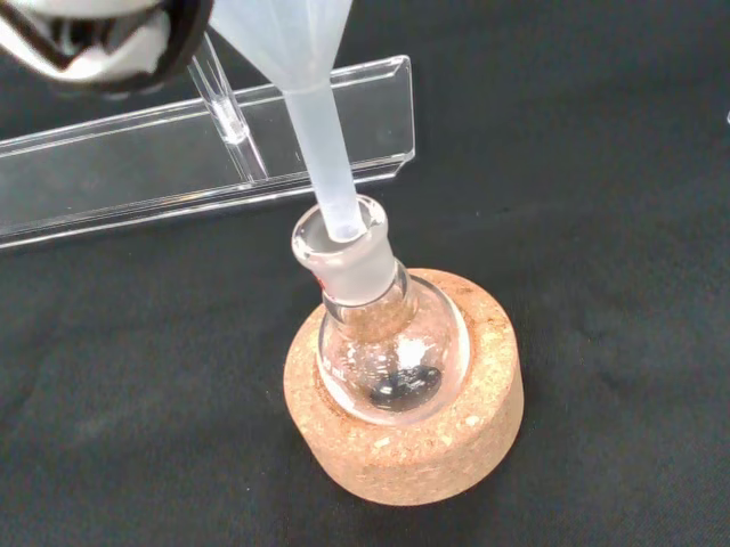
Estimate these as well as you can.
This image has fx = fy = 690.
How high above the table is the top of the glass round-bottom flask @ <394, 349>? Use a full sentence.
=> Measured up from the table, the highest point of the glass round-bottom flask @ <394, 349> is at 9.2 cm.
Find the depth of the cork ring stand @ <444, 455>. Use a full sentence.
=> Measured from the camera, the cork ring stand @ <444, 455> is 20.4 cm away.
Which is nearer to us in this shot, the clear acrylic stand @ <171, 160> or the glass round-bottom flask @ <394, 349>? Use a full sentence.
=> Of the clear acrylic stand @ <171, 160> and the glass round-bottom flask @ <394, 349>, the one in front from the camera's view is the glass round-bottom flask.
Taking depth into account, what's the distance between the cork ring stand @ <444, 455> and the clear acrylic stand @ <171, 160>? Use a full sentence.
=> The distance from the cork ring stand @ <444, 455> to the clear acrylic stand @ <171, 160> is 26.1 cm.
